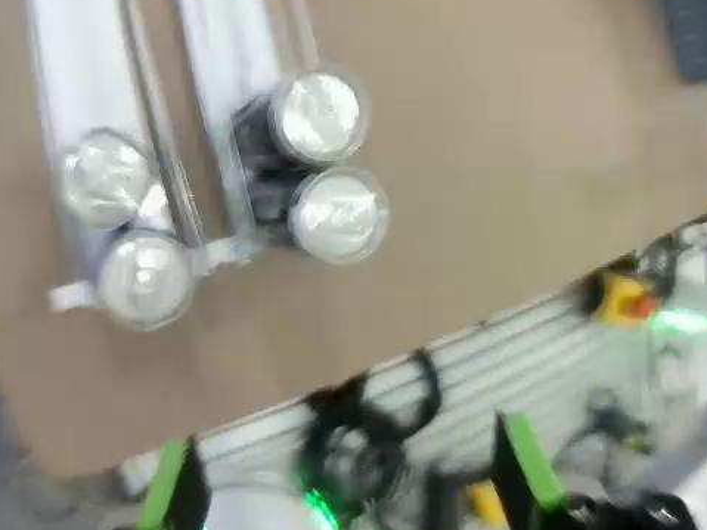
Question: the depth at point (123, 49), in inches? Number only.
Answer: 14.1

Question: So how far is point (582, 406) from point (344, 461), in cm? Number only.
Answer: 43.8

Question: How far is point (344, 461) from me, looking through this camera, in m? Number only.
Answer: 0.619

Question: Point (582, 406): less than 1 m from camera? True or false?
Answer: true

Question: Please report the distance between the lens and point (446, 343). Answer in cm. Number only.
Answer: 68.2

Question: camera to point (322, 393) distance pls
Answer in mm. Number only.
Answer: 601

